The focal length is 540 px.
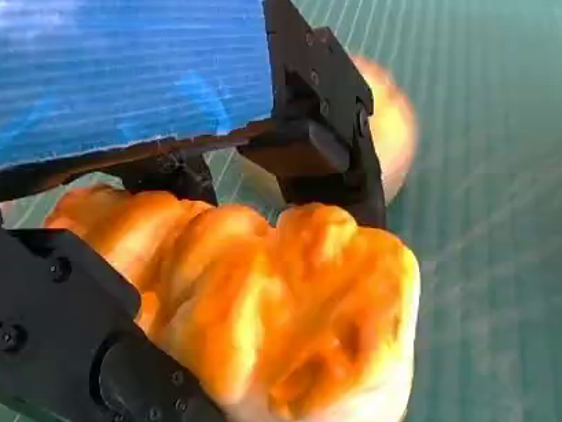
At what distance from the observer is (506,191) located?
236 mm

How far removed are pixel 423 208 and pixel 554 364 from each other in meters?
0.08

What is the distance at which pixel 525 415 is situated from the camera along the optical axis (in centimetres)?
16.5

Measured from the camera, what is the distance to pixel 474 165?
0.25m

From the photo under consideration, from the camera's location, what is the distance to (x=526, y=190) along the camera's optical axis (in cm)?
23.6

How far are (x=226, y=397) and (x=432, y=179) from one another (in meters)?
0.16

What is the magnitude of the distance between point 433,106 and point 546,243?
0.10 meters

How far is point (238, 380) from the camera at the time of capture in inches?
4.78

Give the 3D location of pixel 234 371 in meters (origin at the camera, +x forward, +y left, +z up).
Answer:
(0.121, 0.011, -0.036)

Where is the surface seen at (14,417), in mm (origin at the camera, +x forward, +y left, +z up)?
(169, 85, -66)

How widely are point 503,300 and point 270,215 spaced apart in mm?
98

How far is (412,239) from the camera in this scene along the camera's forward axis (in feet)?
0.71

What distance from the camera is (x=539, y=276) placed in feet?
0.66

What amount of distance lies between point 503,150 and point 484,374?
122mm

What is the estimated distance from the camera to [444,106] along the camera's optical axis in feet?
0.93

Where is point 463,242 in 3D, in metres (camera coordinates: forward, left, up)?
(0.216, -0.073, -0.013)

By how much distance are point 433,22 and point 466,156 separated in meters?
0.14

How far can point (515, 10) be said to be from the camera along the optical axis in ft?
1.18
